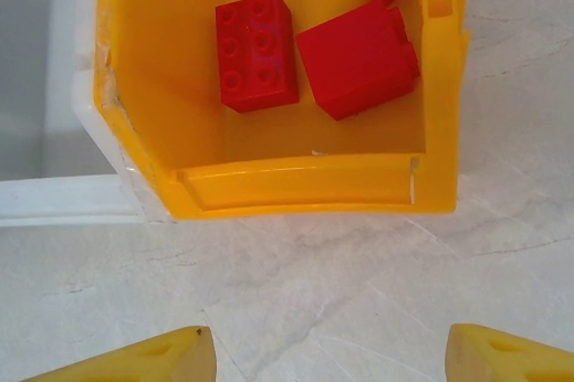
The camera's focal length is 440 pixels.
How far ahead of your fingertips is the white container located at column 21, row 25, counting only the way the gripper faces? 18.7 cm
In gripper-forward terms, how far away is the red lego located at column 254, row 28 from the tips? 14.1 cm
Need the vertical delta between the gripper's pointing axis and the white container located at column 21, row 25 in end-effector coordinates. 4.6 cm up
